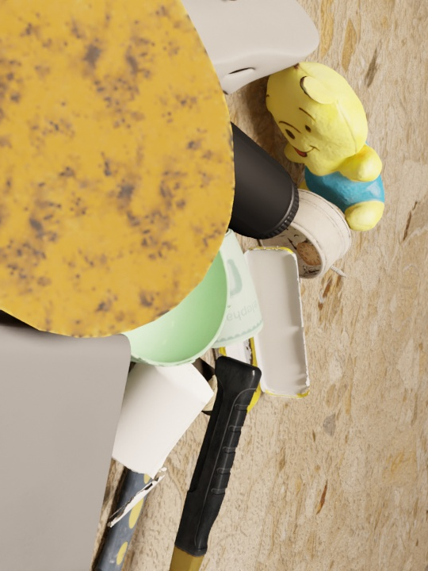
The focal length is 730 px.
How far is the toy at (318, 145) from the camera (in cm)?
81.1
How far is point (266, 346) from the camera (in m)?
0.82
